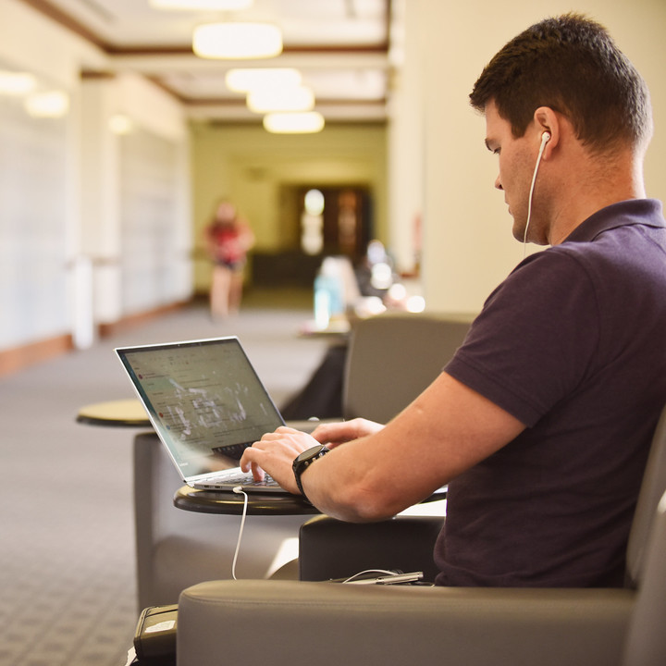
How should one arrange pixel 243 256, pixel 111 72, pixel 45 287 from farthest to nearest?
pixel 243 256 → pixel 111 72 → pixel 45 287

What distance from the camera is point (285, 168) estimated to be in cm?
2311

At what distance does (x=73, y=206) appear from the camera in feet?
35.0

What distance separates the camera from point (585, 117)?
49.8 inches

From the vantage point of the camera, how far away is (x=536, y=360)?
3.78ft

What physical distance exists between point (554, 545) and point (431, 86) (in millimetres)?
2710

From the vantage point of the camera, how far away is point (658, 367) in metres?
1.19

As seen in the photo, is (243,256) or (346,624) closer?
(346,624)

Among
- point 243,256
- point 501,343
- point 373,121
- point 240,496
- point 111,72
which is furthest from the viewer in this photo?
point 373,121

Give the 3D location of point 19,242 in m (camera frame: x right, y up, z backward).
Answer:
(-2.95, 0.85, -8.90)

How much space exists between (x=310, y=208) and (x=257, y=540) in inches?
914

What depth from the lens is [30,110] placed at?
29.9ft

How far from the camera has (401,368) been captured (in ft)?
8.73

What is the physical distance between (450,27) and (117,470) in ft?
9.67

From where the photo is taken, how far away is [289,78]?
10984 mm

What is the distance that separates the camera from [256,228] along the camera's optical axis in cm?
2255

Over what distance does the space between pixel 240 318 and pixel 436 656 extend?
43.6 feet

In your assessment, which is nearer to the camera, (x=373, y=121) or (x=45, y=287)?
(x=45, y=287)

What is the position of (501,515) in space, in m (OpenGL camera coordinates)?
(0.23, -0.25, -1.28)

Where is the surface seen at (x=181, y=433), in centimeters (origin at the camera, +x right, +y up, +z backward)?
(-27, -18, -172)

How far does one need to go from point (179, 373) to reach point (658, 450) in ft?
3.10

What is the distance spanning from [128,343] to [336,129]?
9597 millimetres

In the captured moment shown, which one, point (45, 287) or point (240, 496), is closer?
point (240, 496)
